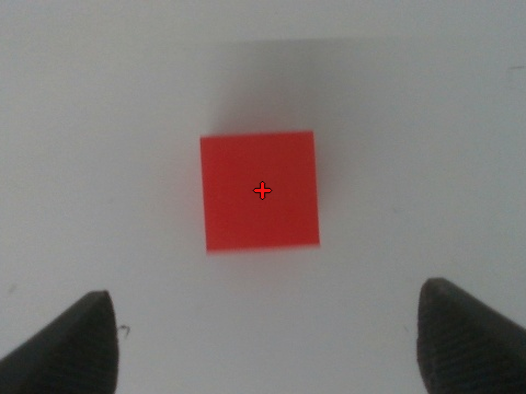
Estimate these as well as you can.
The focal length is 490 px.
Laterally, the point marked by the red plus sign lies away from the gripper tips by 0.1 cm to the left.
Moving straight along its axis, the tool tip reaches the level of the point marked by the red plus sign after 9.3 cm.
